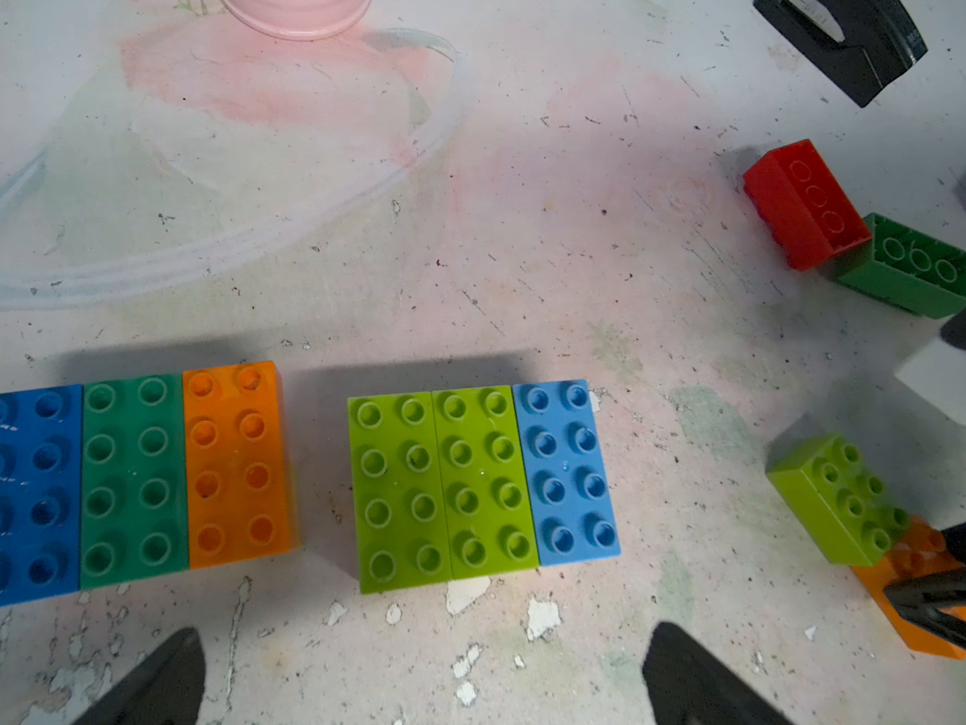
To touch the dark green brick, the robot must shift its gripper 26.5 centimeters to the right, 2.8 centimeters up and 18.2 centimeters forward.
